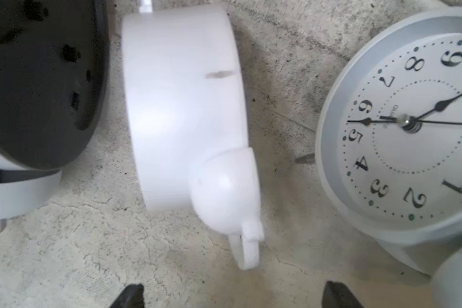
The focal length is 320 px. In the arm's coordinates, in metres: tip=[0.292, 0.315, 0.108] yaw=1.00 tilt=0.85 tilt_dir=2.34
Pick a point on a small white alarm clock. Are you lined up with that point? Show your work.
Small white alarm clock: pixel (185, 104)
Spot straight below the gripper: (197, 270)
Error right in the picture ≈ -0.019 m
Error up in the picture ≈ 0.054 m
Picture right, in the arm's axes = (cos(yaw), sin(yaw)) = (cos(1.00), sin(1.00)) = (0.540, 0.841)
Picture up, in the arm's axes = (-sin(yaw), cos(yaw)) = (-0.841, 0.540)
Move = error right * picture right + error up * picture up = -0.019 * (0.540, 0.841) + 0.054 * (-0.841, 0.540) = (-0.056, 0.013) m
Goal = tip + move = (0.292, 0.315) + (-0.056, 0.013) = (0.236, 0.328) m
Distance to move = sqrt((-0.056)^2 + 0.013^2) = 0.057 m
Lined up (within 0.02 m)? 0.057 >= 0.02, so no
